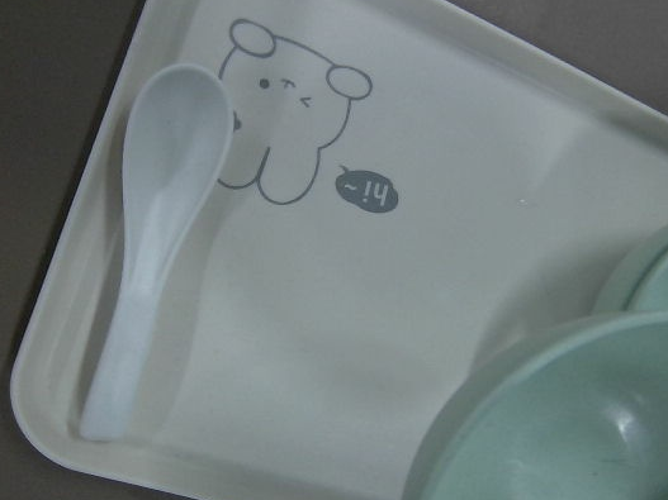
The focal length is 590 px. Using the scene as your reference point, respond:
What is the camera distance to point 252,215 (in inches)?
9.25

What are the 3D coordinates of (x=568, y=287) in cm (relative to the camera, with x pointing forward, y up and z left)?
(26.8, -1.8, -10.8)

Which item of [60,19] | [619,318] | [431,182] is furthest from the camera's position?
[431,182]

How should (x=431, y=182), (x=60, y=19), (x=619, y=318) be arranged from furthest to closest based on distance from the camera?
(x=431, y=182) → (x=60, y=19) → (x=619, y=318)

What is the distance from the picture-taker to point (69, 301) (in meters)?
0.222

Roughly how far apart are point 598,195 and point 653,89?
0.182 ft

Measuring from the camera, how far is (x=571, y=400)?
0.183 m

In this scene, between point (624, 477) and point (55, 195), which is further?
point (55, 195)

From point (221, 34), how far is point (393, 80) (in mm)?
70

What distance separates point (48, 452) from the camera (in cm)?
22.3

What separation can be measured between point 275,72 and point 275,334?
0.344 ft

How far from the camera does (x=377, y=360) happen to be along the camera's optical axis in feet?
0.832

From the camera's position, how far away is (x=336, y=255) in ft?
0.801

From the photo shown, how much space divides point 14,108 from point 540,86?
0.209m

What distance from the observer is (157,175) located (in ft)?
0.707

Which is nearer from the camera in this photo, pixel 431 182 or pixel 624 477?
pixel 624 477

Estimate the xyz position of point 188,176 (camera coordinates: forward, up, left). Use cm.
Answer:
(21.7, 2.7, 5.3)

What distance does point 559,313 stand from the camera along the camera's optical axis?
0.881 feet

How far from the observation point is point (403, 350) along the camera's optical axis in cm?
25.5

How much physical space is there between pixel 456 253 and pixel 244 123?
105 millimetres

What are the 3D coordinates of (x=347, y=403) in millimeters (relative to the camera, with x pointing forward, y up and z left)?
(253, -66, -6)

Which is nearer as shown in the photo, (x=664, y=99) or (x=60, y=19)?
(x=60, y=19)

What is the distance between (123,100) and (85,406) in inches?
4.53
